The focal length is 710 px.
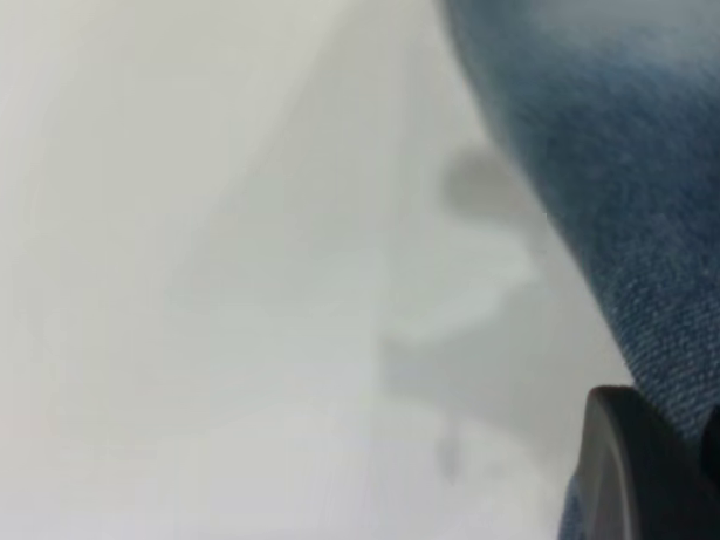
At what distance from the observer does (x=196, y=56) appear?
0.29m

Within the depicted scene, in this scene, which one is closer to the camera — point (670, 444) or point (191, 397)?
point (670, 444)

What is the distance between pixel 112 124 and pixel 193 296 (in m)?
0.08

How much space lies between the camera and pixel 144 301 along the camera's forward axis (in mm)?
303

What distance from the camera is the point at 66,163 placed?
303 millimetres

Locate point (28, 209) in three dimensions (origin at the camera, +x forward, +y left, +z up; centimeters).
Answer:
(30.9, 14.0, 2.6)

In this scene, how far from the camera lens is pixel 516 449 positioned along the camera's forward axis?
0.27 m

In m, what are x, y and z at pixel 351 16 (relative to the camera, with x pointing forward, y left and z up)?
(0.272, 0.003, 0.095)

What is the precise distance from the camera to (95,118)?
0.30 m

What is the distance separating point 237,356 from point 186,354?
2.3 centimetres

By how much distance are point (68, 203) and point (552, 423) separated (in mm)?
215

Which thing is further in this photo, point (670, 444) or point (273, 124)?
point (273, 124)

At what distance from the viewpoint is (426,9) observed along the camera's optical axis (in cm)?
26.6

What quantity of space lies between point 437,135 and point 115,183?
13.4 cm

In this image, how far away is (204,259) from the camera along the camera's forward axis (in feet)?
0.97

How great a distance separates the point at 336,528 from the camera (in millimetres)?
292

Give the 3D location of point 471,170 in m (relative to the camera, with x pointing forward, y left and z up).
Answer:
(0.267, -0.041, 0.037)

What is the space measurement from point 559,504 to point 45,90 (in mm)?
262

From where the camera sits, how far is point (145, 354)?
0.31 metres

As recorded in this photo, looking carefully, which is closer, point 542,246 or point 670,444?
point 670,444

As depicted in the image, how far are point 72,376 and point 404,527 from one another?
156 mm
